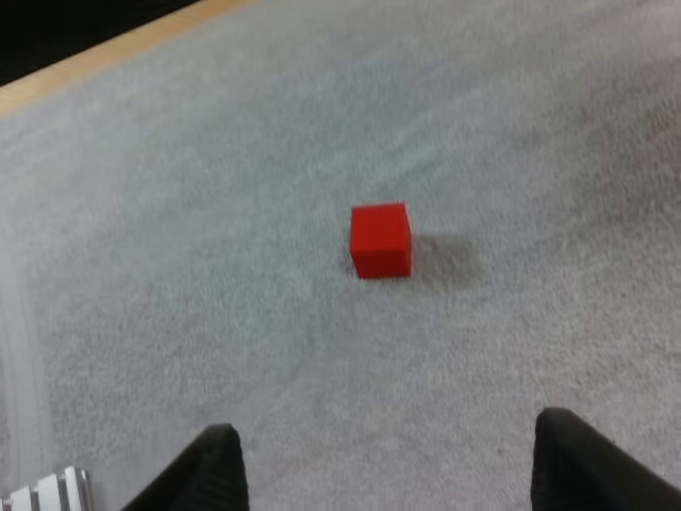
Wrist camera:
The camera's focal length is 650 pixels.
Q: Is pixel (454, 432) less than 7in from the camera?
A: No.
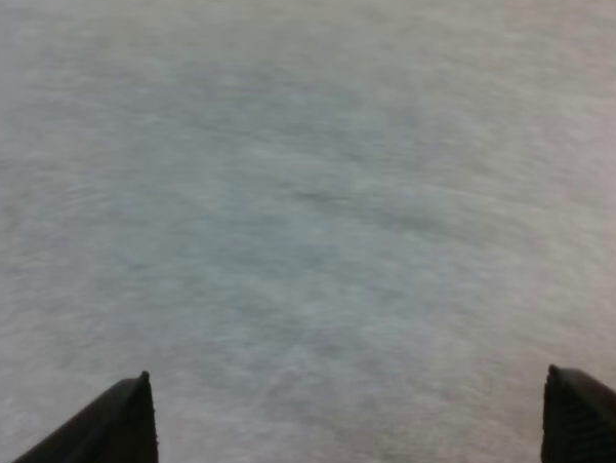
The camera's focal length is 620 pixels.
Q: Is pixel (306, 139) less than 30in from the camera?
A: Yes.
